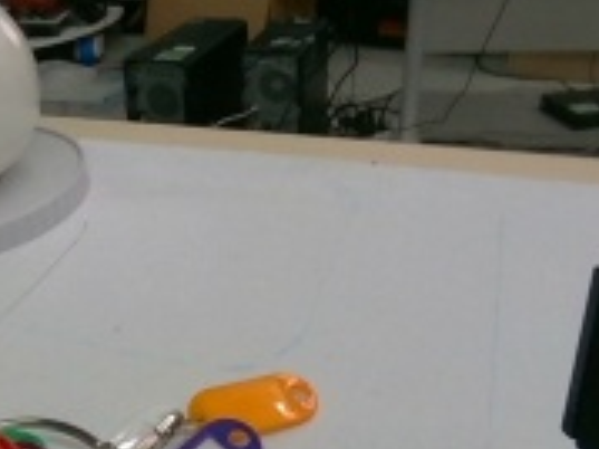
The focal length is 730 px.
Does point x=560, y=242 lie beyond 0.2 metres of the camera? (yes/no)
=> yes
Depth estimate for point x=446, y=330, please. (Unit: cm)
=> 30.7 centimetres
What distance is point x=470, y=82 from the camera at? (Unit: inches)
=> 97.3 inches
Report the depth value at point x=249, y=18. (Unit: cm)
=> 249.4 centimetres
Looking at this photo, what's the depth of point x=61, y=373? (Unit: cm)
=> 27.4 centimetres
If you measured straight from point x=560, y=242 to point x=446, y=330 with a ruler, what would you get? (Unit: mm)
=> 91 millimetres
